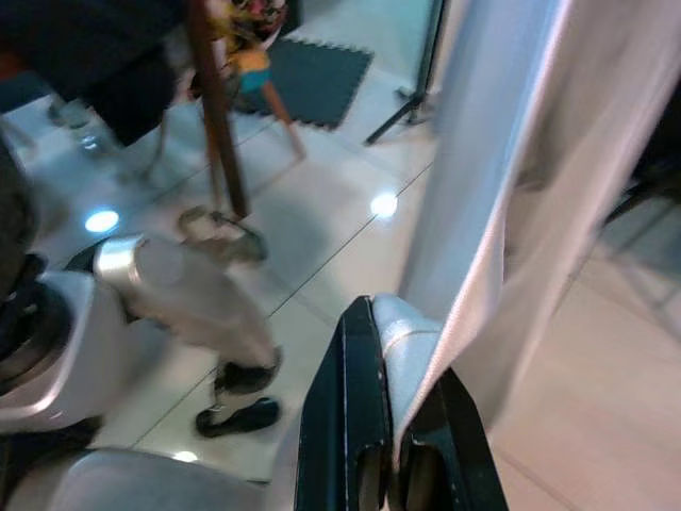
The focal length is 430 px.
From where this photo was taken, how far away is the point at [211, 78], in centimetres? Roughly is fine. Somewhere near 95 cm.
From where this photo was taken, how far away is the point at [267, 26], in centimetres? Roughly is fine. Somewhere near 103 cm.
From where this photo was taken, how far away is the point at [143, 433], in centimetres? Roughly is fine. Somewhere near 87 cm.
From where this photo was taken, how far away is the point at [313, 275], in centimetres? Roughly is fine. Somewhere near 114 cm.
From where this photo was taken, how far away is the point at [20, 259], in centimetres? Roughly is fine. Somewhere near 27 cm.
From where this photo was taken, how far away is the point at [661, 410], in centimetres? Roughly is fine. Somewhere near 83 cm.
